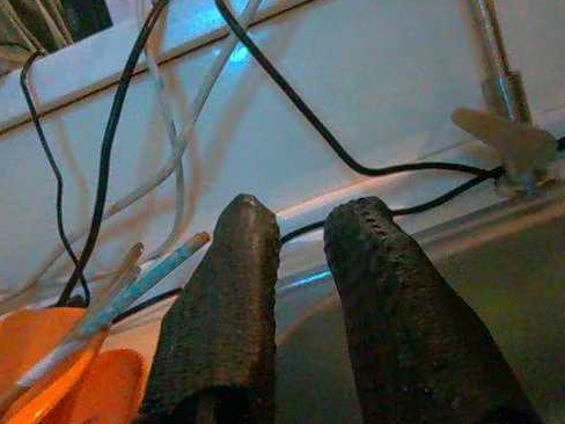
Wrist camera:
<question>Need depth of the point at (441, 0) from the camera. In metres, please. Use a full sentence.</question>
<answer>The distance from the camera to the point at (441, 0) is 0.374 metres.</answer>
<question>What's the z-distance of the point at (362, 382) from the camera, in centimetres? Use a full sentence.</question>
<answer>The point at (362, 382) is at a depth of 7.8 centimetres.</answer>
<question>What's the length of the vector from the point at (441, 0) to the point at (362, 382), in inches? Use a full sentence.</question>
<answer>The distance from the point at (441, 0) to the point at (362, 382) is 14.8 inches.</answer>
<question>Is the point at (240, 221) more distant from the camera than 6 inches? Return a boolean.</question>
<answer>false</answer>
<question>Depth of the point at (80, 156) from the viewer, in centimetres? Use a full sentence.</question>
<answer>The range from the camera to the point at (80, 156) is 40.3 centimetres.</answer>
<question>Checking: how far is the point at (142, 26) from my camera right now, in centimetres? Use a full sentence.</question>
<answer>The point at (142, 26) appears at a camera distance of 35.1 centimetres.</answer>
